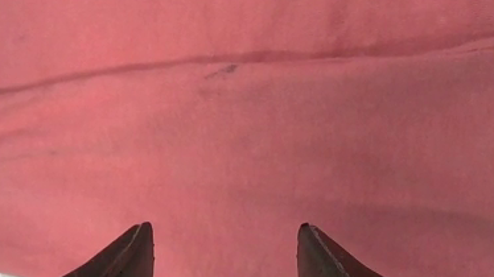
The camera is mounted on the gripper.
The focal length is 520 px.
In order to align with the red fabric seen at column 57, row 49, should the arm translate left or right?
left
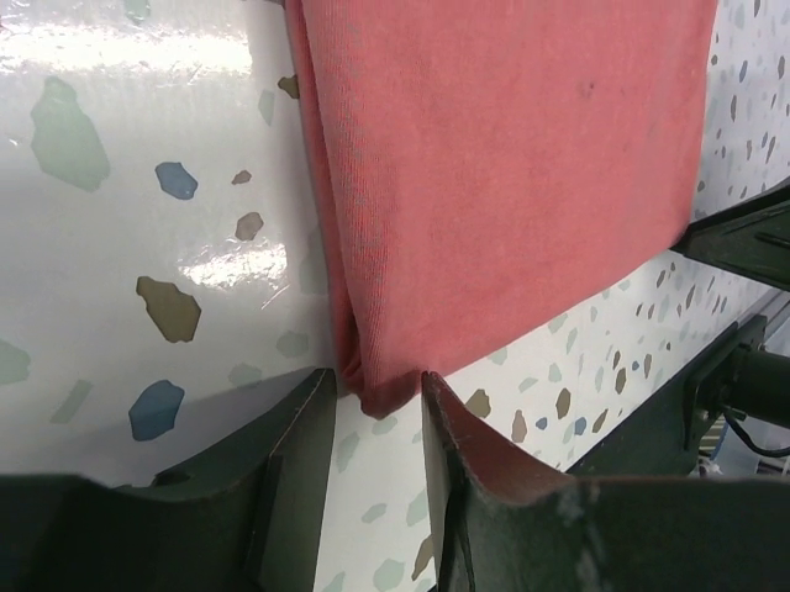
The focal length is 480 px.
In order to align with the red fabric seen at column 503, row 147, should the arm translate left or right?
right
